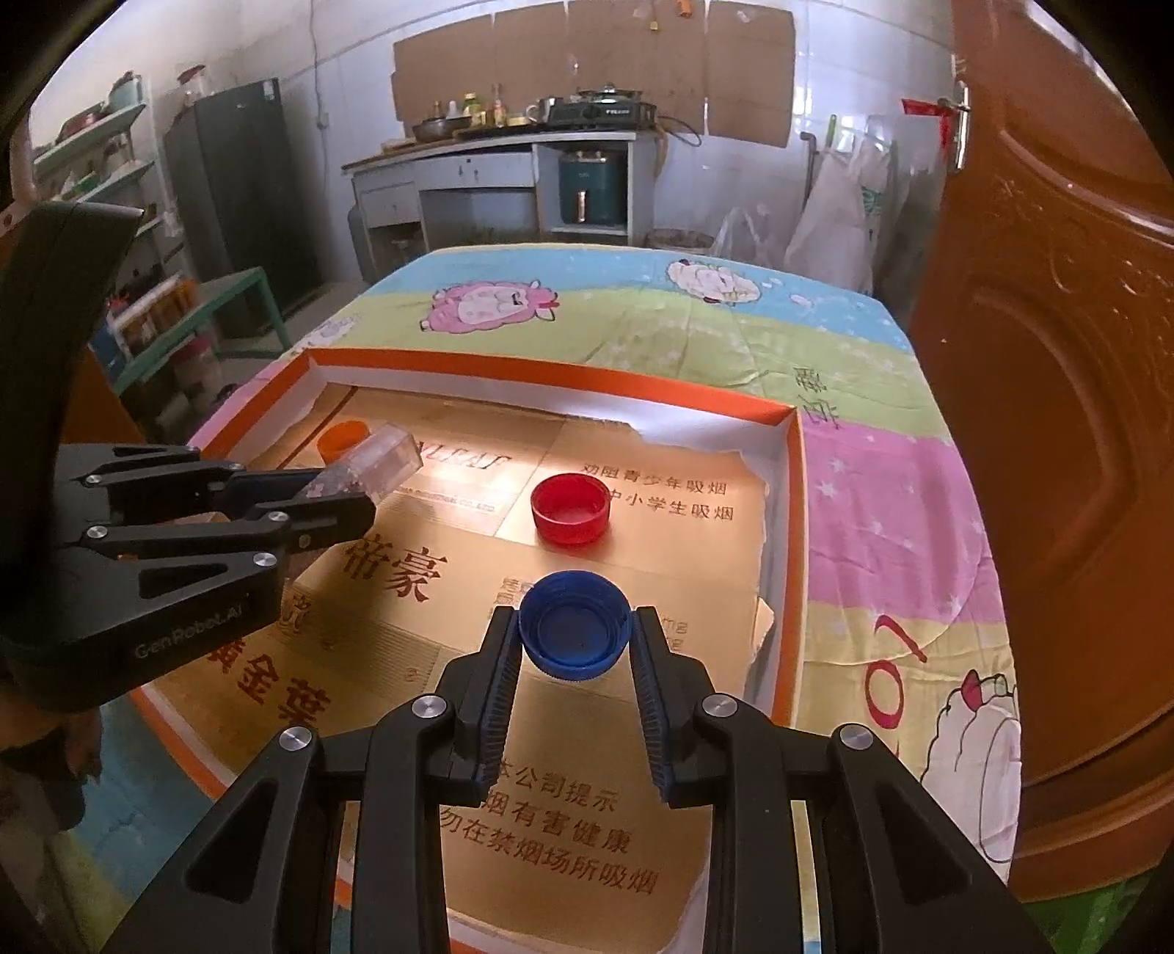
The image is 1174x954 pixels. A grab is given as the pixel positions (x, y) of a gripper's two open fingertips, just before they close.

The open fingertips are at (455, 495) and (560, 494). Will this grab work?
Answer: No

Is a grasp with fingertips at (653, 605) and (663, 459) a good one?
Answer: No

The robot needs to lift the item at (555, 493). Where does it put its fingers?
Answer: [[507, 524], [638, 509]]

